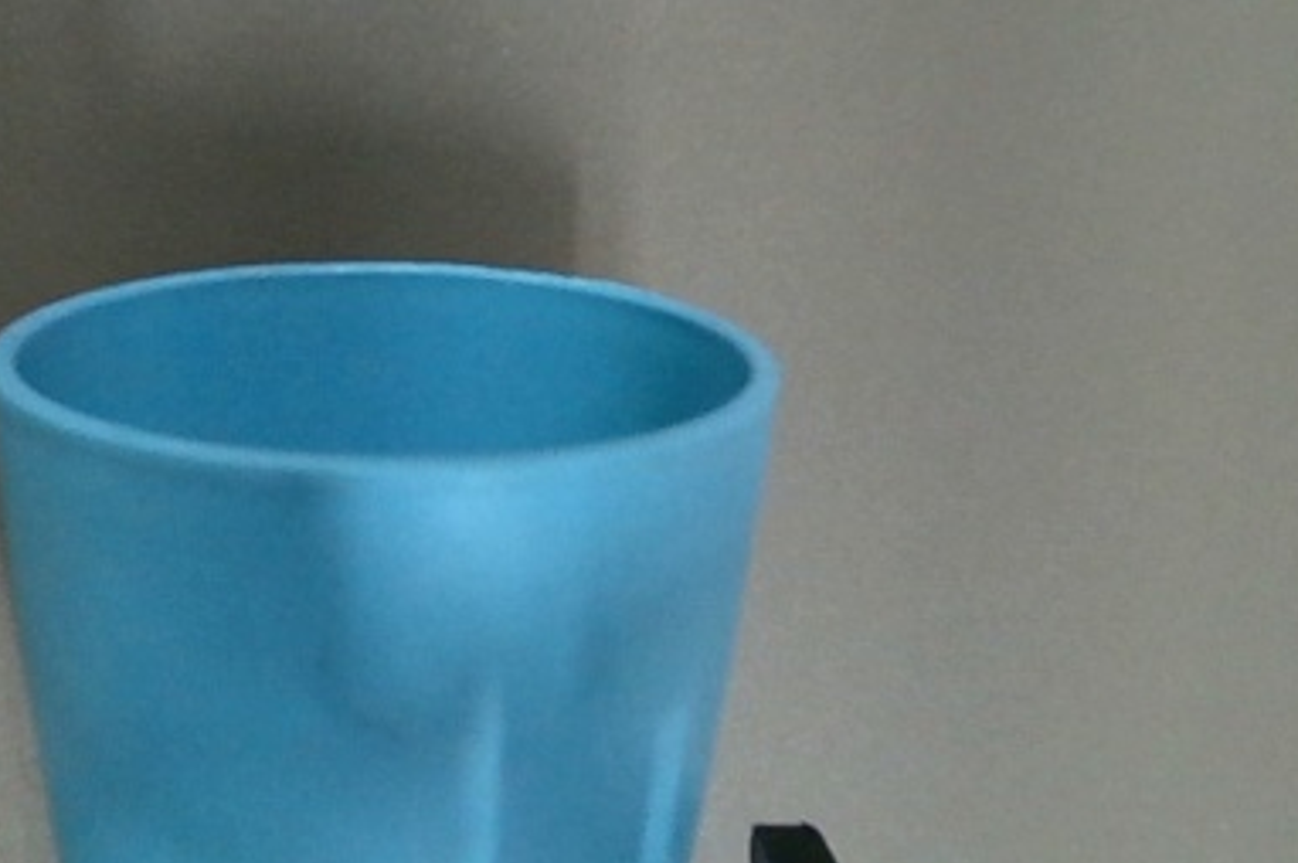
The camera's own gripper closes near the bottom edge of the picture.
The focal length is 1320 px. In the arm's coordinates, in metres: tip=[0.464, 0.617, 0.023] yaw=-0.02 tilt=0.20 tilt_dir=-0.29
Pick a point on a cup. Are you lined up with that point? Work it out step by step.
Cup: pixel (382, 541)
Where the gripper would land: (367, 857)
Error right in the image ≈ -0.004 m
Error up in the image ≈ 0.055 m
Image right, in the arm's axes = (cos(yaw), sin(yaw)) = (cos(-0.02), sin(-0.02)) = (1.000, -0.020)
Image up, in the arm's axes = (-sin(yaw), cos(yaw)) = (0.020, 1.000)
Move = error right * image right + error up * image up = -0.004 * (1.000, -0.020) + 0.055 * (0.020, 1.000) = (-0.003, 0.055) m
Goal = tip + move = (0.464, 0.617) + (-0.003, 0.055) = (0.461, 0.672) m
Length of the move = sqrt((-0.003)^2 + 0.055^2) = 0.055 m
Lined up (within 0.02 m)? 0.055 >= 0.02, so no
